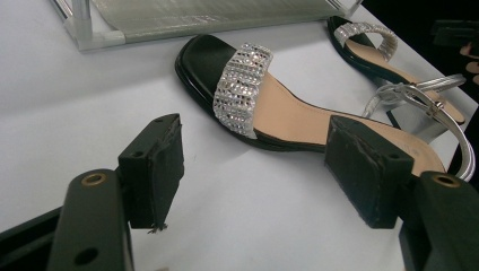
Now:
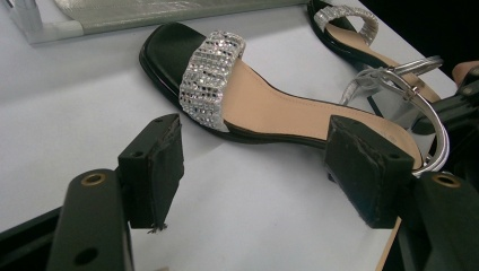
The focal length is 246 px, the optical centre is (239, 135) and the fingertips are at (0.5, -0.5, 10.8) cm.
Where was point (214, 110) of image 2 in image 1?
[245, 117]
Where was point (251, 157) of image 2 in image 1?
[276, 164]
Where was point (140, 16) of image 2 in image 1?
[175, 27]
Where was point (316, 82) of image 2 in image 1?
[337, 95]
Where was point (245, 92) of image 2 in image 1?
[272, 101]
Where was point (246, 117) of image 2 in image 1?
[274, 126]
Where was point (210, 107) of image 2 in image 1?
[242, 114]
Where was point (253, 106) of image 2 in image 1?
[280, 115]
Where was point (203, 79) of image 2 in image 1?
[237, 88]
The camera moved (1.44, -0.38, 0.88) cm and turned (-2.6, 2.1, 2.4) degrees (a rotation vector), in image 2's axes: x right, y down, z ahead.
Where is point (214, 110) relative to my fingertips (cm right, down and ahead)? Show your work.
In image 1: (245, 117)
Lens distortion: small
Without the rotation = (245, 117) rotated by (2.6, -2.1, -2.4) degrees = (235, 106)
Disparity in x = 235 - 214 = 21 px
Pixels from centre = 235 - 239 = -4 px
Depth = (focal length * move right - pixels from centre * move ahead) / disparity = (246 * 1.44 - (-4) * 0.88) / 21 = (354.24 - (-3.52)) / 21 = 357.76 / 21 = 17.0 cm
Right of the camera = (x - centre x) * depth / focal length = (214 - 239) * 17.0 / 246 = -1.7 cm
Down from the camera = (y - centre y) * depth / focal length = (110 - 135) * 17.0 / 246 = -1.7 cm
From the fingertips = (right, down, depth) - fingertips = (-1.7, -1.7, 17.0) - (0.5, -0.5, 10.8) = (-2.2, -1.2, 6.2) cm
Between the fingers? no
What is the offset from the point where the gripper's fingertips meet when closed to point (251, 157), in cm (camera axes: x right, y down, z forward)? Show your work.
In image 1: (276, 164)
Lens distortion: small
Without the rotation = (276, 164) rotated by (2.6, -2.1, -2.4) degrees = (268, 151)
Disparity in x = 268 - 251 = 17 px
Pixels from centre = 268 - 239 = 29 px
Depth = (focal length * move right - pixels from centre * move ahead) / disparity = (246 * 1.44 - 29 * 0.88) / 17 = (354.24 - 25.52) / 17 = 328.72 / 17 = 19.3 cm
Right of the camera = (x - centre x) * depth / focal length = (251 - 239) * 19.3 / 246 = 0.9 cm
Down from the camera = (y - centre y) * depth / focal length = (157 - 135) * 19.3 / 246 = 1.7 cm
From the fingertips = (right, down, depth) - fingertips = (0.9, 1.7, 19.3) - (0.5, -0.5, 10.8) = (0.4, 2.2, 8.5) cm
Between the fingers? no
